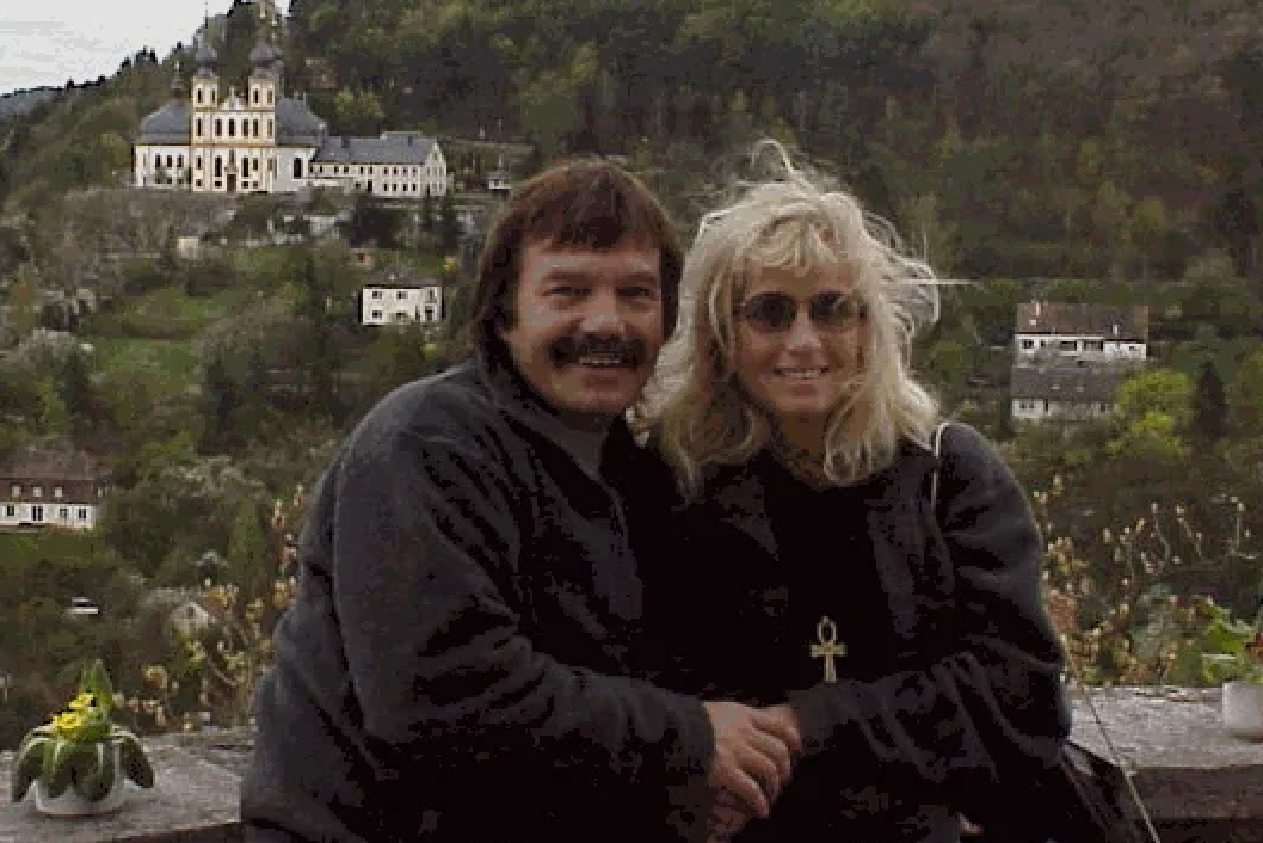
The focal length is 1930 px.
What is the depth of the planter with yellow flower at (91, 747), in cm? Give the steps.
Edges: (11, 800), (139, 737)
Physical span ≈ 12.7 cm
Span in the image = sqrt((139 - 11)^2 + (800 - 737)^2) = 143 px
Distance = focal length * physical span / span in the image = 1930 * 12.7 / 143 = 171.4 cm
